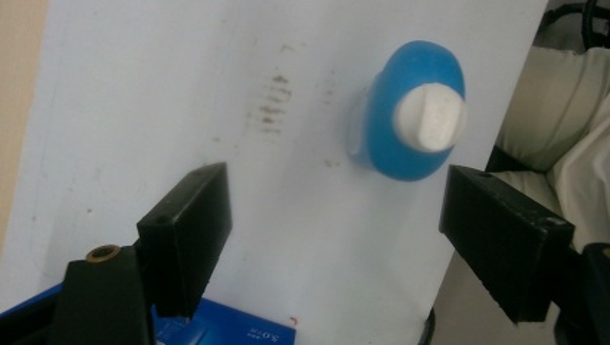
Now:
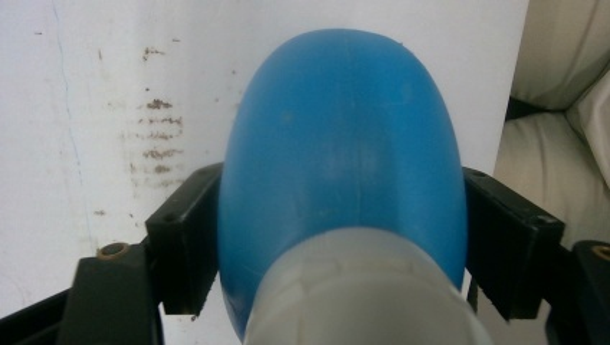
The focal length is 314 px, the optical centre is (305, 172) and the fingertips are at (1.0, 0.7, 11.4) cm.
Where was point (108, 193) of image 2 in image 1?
[226, 127]
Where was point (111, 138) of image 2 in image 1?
[242, 93]
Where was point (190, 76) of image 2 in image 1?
[305, 67]
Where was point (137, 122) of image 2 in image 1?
[262, 87]
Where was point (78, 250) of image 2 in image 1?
[190, 161]
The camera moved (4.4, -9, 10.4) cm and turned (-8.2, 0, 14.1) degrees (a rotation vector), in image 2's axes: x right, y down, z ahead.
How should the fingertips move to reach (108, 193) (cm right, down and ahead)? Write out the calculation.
Match in image 1: (226, 127)
Lens distortion: small
Without the rotation = (226, 127) rotated by (8.2, 0, -14.1) degrees = (209, 102)
Disparity in x = 209 - 108 = 101 px
Pixels from centre = 209 - 305 = -96 px
Depth = (focal length · move right - pixels from centre · move ahead) / disparity = (314 · 4.4 - (-96) · 10.4) / 101 = (1381.6 - (-998.4)) / 101 = 2380 / 101 = 23.6 cm
Right of the camera ≈ -15.0 cm
Down from the camera ≈ 1.6 cm
From the fingertips = (right, down, depth) - fingertips = (-15.0, 1.6, 23.6) - (1.0, 0.7, 11.4) = (-16.0, 0.9, 12.2) cm
Between the fingers? no
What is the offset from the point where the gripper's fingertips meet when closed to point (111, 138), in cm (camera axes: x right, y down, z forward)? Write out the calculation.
Match in image 1: (242, 93)
Lens distortion: small
Without the rotation = (242, 93) rotated by (8.2, 0, -14.1) degrees = (215, 63)
Disparity in x = 215 - 111 = 104 px
Pixels from centre = 215 - 305 = -90 px
Depth = (focal length · move right - pixels from centre · move ahead) / disparity = (314 · 4.4 - (-90) · 10.4) / 104 = (1381.6 - (-936)) / 104 = 2317.6 / 104 = 22.3 cm
Right of the camera = (x - centre x) · depth / focal length = (111 - 305) · 22.3 / 314 = -13.8 cm
Down from the camera = (y - centre y) · depth / focal length = (138 - 172) · 22.3 / 314 = -2.4 cm
From the fingertips = (right, down, depth) - fingertips = (-13.8, -2.4, 22.3) - (1.0, 0.7, 11.4) = (-14.8, -3.1, 10.9) cm
Between the fingers? no
